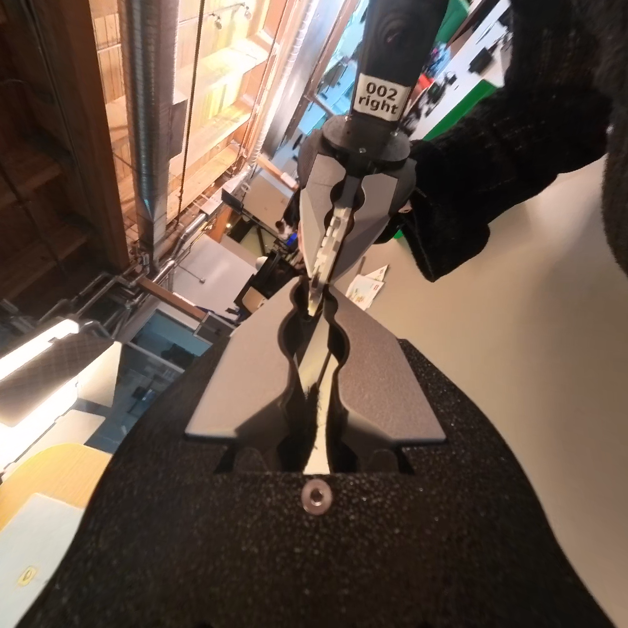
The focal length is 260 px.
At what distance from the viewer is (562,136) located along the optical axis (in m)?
0.25

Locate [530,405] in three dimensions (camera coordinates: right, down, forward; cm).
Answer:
(19.0, 8.0, 23.1)

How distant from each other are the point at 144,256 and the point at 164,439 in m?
5.12

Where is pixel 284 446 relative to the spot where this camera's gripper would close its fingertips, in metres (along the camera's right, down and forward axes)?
(-0.052, 0.242, 0.300)

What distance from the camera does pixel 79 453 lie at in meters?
0.40

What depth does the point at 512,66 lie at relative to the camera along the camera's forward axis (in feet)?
0.84

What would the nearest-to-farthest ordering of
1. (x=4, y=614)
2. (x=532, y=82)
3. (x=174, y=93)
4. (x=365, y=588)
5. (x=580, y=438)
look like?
(x=365, y=588), (x=580, y=438), (x=532, y=82), (x=4, y=614), (x=174, y=93)

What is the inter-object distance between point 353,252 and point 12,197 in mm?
3650

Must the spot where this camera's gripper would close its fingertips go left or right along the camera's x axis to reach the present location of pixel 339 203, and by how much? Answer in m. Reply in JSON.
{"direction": "right", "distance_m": 0.021}

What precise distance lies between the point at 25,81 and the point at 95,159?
24.52 inches

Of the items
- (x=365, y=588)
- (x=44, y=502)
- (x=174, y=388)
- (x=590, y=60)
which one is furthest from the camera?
(x=44, y=502)

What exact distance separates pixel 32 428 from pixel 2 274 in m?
3.91

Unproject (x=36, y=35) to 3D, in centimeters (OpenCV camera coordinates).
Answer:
(-191.4, -192.4, 182.0)

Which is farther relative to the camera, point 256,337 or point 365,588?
point 256,337

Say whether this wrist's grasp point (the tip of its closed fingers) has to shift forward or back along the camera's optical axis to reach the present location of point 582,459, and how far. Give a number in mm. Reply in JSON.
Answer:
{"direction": "forward", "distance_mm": 34}

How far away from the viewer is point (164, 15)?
1967mm

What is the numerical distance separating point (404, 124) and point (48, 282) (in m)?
4.75

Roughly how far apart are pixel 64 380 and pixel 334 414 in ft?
1.65

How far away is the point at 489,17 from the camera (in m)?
1.86

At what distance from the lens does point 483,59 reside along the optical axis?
1194 mm

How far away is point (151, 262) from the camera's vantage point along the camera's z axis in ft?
15.78

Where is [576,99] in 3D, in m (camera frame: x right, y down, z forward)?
(0.234, -0.191, 0.235)

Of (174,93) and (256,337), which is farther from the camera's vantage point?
(174,93)

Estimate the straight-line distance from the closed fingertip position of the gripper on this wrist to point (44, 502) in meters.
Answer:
0.48

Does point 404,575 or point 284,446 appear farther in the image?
point 284,446

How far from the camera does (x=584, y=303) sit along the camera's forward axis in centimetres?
24.1

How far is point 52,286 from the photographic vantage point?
3.75 m
